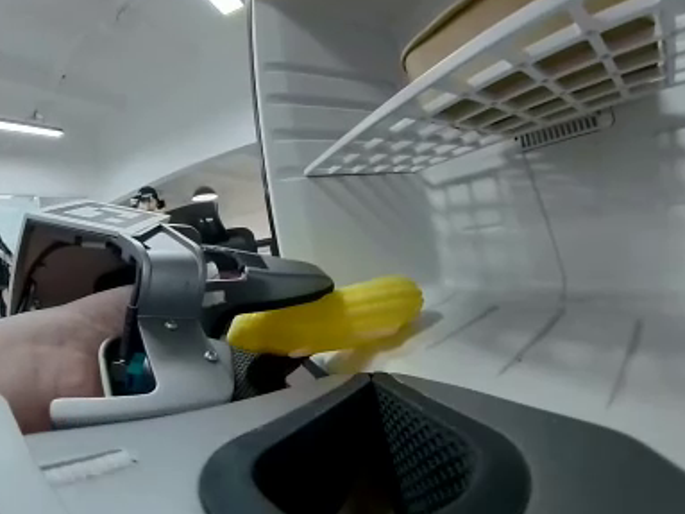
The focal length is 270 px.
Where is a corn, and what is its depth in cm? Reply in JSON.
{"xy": [365, 312], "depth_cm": 19.7}
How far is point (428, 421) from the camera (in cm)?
7.3
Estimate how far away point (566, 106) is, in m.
0.161
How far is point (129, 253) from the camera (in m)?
0.098
